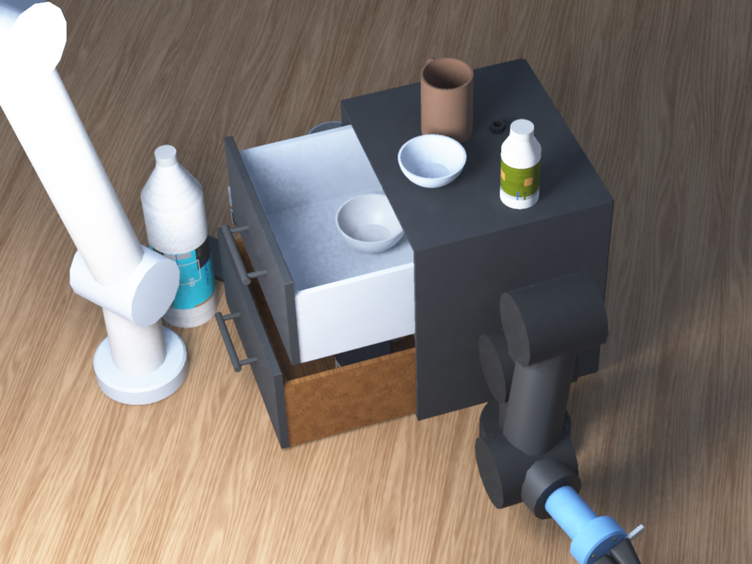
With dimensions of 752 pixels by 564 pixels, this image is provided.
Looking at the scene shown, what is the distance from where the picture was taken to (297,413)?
240.5 centimetres

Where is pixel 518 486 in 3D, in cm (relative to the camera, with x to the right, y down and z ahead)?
(18.2, 26.0, 222.5)

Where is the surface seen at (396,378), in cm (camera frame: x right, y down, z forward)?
(2.8, 13.3, 242.0)

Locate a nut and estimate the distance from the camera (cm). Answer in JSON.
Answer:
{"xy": [497, 126], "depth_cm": 240.6}

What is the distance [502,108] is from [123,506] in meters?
0.758

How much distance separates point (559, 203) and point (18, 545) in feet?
2.802

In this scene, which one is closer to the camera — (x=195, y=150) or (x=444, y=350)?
(x=444, y=350)

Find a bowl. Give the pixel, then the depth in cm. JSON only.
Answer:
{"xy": [369, 223], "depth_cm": 250.7}

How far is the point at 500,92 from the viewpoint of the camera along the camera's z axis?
8.066ft

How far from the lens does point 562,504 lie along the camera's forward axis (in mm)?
2198

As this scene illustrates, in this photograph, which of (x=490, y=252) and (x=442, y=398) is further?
(x=442, y=398)

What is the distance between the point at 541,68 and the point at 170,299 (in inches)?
35.84

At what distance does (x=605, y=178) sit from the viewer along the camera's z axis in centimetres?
282.5

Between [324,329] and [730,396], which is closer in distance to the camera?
[324,329]

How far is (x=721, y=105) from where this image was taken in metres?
2.943

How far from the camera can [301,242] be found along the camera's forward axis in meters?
2.491

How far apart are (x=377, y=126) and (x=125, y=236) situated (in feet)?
1.249

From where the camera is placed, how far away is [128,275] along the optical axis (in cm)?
236.1

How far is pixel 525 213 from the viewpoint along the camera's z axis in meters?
2.285
